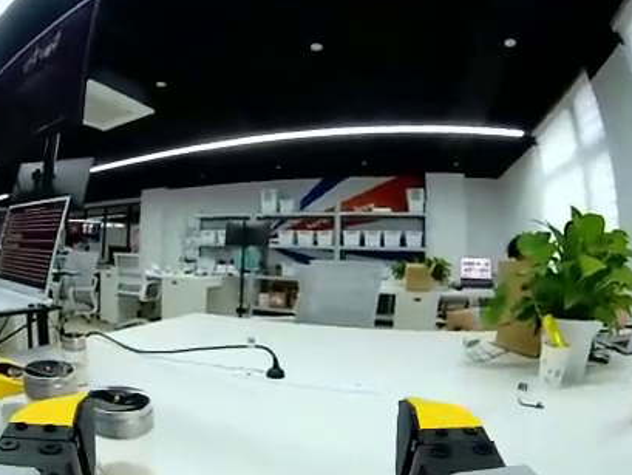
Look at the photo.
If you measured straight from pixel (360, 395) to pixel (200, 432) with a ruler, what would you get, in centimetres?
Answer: About 29.1cm.
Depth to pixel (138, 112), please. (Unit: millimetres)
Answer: About 2853mm.
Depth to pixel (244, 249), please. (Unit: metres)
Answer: About 4.016m.
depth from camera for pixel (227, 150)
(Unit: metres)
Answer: About 4.789m.
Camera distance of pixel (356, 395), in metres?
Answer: About 0.522m.
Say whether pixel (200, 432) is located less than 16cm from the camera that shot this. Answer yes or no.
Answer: No.
